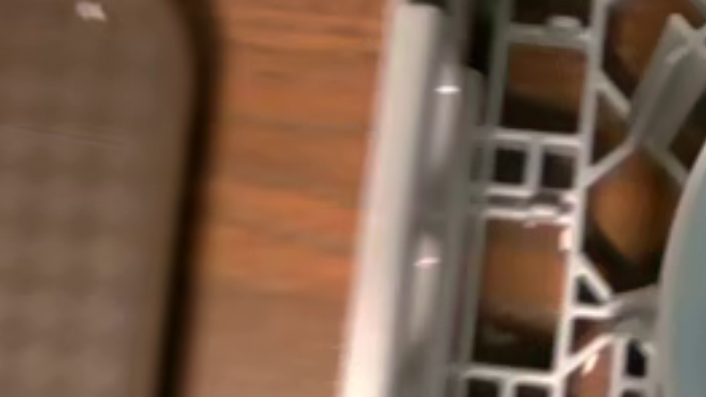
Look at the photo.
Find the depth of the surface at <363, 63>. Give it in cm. ~27.6 centimetres
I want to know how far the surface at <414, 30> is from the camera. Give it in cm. ~16.8 centimetres
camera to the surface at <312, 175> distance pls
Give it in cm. ~27.3 centimetres
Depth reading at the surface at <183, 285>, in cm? ~27.6 centimetres
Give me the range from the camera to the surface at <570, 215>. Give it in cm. ~23.8 centimetres
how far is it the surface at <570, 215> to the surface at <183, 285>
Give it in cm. ~12.0 centimetres
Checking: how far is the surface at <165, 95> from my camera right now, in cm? ~28.3 centimetres
